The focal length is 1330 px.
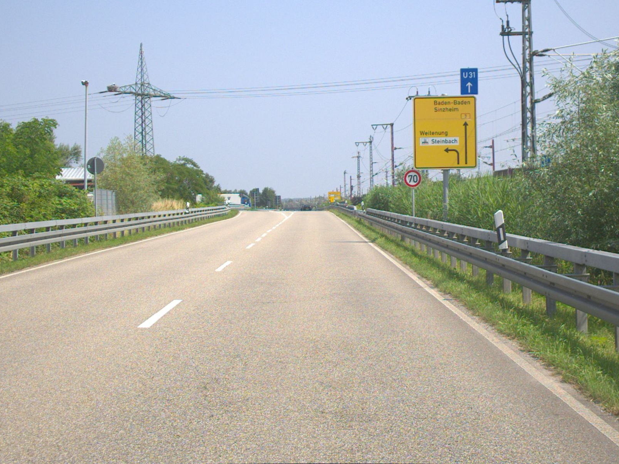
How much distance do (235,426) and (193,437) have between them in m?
0.39

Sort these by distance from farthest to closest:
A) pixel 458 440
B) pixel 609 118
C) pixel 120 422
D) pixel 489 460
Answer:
pixel 609 118 → pixel 120 422 → pixel 458 440 → pixel 489 460

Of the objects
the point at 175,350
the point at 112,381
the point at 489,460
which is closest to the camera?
the point at 489,460

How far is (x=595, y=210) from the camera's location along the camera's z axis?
21.8 meters

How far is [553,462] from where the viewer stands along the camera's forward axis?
7.49 metres

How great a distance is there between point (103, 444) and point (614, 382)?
3946 millimetres

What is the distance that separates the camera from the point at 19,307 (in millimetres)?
17053

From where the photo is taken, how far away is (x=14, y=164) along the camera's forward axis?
39.0 m

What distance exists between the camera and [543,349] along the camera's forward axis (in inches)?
490

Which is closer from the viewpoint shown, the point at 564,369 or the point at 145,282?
the point at 564,369

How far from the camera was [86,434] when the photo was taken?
8406 mm

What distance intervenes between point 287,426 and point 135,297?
10336mm

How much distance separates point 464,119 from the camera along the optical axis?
43804 mm

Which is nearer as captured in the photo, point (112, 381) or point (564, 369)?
point (112, 381)

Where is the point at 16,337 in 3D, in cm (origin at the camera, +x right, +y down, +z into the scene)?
(-301, 108, 1364)

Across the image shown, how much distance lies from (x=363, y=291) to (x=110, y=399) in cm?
1057

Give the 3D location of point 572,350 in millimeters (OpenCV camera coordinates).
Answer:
(2358, 1059, 11864)

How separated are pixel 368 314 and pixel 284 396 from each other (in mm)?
6577

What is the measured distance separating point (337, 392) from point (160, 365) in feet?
7.00

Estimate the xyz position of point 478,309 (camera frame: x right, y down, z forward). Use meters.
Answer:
(2.15, 0.98, 16.86)

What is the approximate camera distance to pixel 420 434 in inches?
330

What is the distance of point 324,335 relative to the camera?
14.1 m

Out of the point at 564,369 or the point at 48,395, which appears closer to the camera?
the point at 48,395
